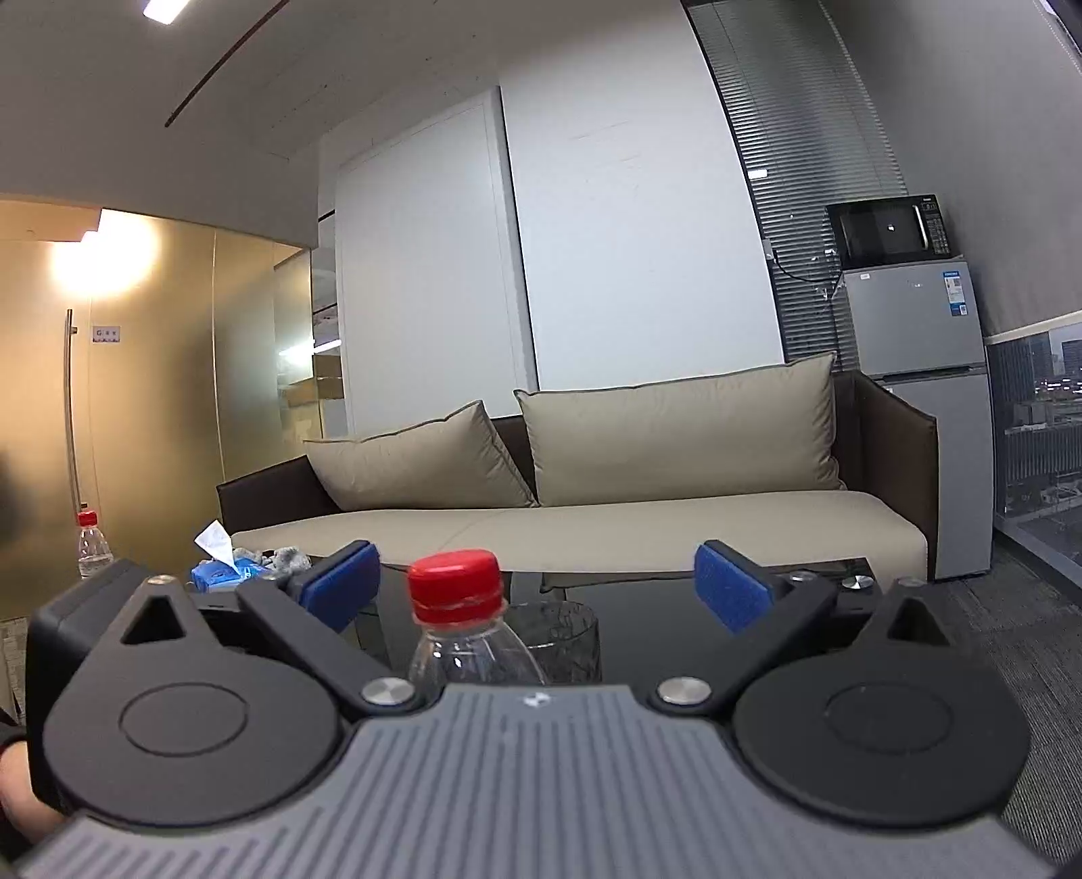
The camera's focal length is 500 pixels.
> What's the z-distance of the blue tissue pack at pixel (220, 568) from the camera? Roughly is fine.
58 cm.
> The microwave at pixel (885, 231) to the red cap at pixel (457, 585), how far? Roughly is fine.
189 cm.
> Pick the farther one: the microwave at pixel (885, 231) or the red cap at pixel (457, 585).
The microwave.
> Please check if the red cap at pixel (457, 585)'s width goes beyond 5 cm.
No.
